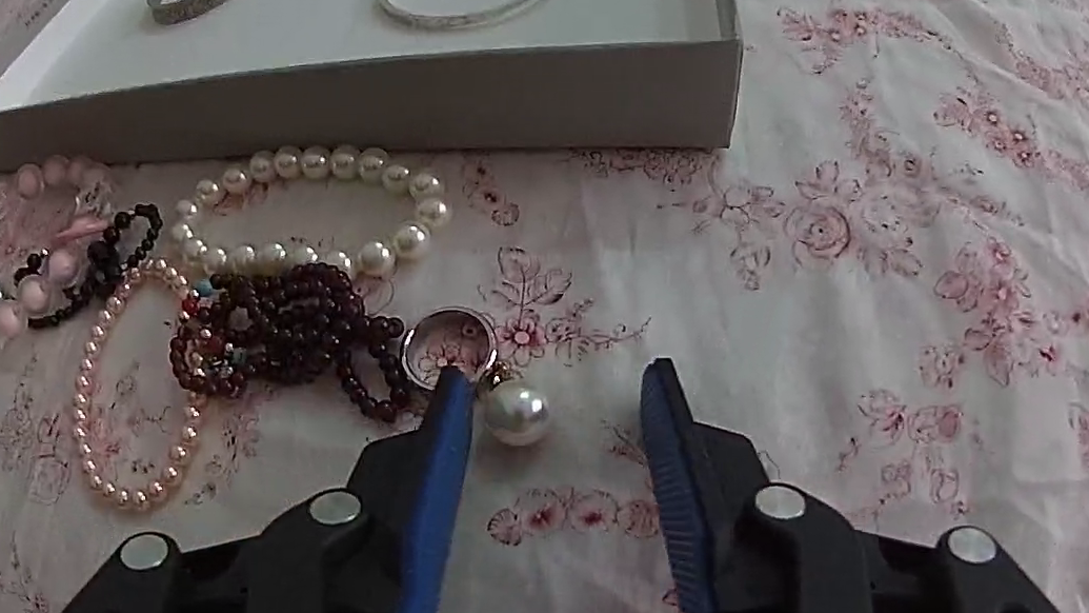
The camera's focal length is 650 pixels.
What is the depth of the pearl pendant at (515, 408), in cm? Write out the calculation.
Real size ≈ 1.3 cm
Edges: (513, 380), (518, 446)
Size in the image = √((518 - 513)² + (446 - 380)²) = 66 px
Distance = focal length · real size / size in the image = 650 · 1.3 / 66 = 12.8 cm
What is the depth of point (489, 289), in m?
0.152
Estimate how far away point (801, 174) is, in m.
0.164
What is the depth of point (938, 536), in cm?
10.1
